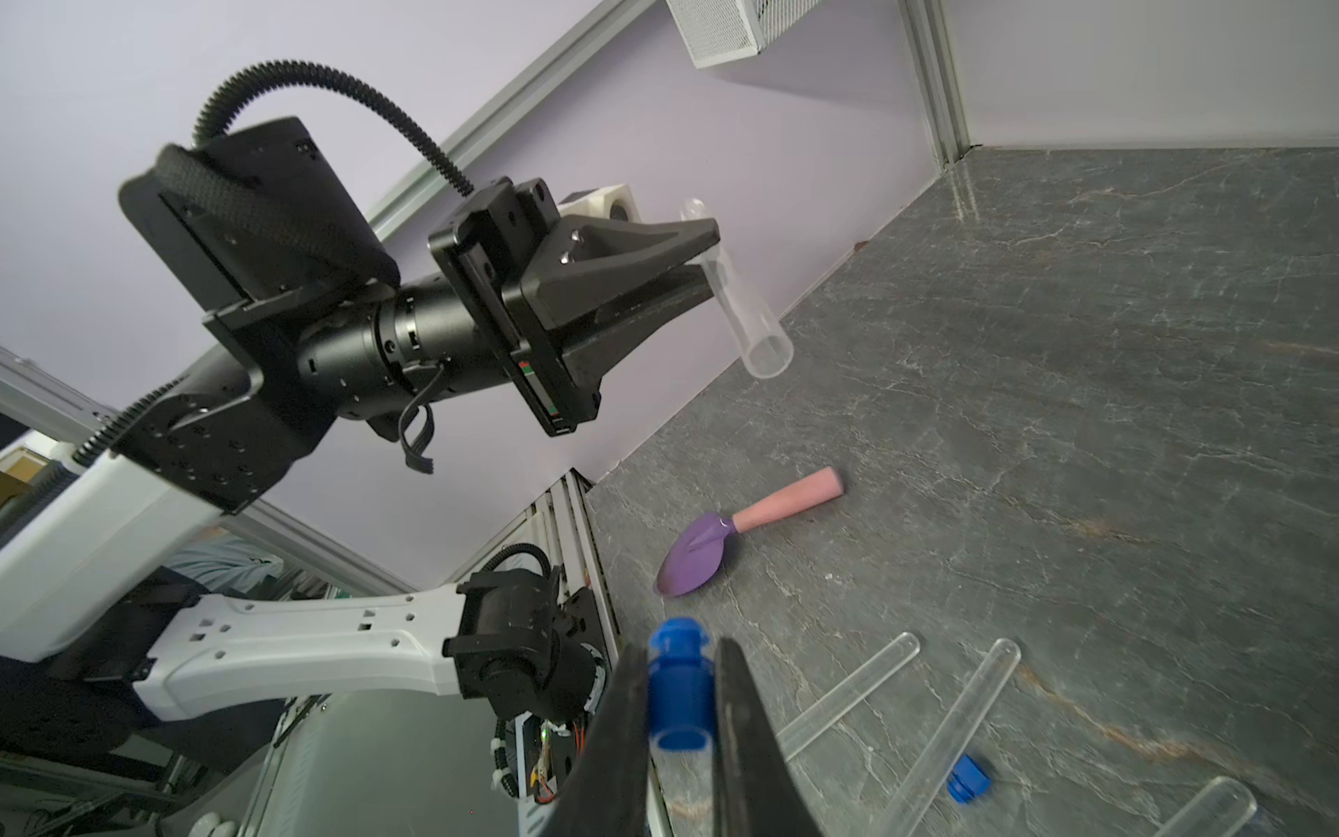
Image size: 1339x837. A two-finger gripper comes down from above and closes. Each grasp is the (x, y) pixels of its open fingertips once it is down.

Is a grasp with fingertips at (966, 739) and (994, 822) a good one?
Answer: Yes

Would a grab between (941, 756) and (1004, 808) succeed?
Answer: Yes

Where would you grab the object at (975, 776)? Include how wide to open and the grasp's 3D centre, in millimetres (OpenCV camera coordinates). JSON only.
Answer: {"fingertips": [[937, 807], [994, 753]], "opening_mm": 43, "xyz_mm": [163, 194, 261]}

